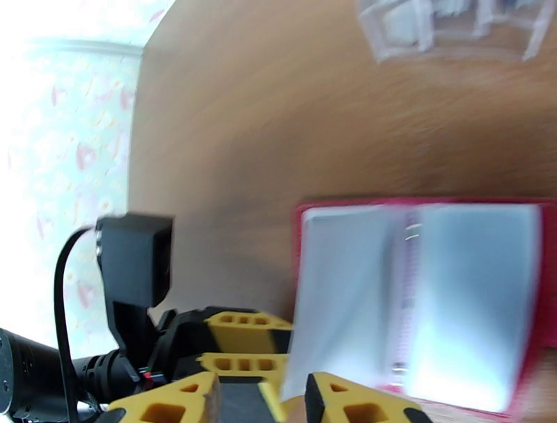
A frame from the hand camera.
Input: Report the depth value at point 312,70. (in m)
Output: 0.184 meters
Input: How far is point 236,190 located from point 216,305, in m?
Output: 0.119 meters
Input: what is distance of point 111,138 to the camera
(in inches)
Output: 23.6 inches
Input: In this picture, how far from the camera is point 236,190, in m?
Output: 0.256 meters
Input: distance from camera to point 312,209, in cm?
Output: 18.9 centimeters
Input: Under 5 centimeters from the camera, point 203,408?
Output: no
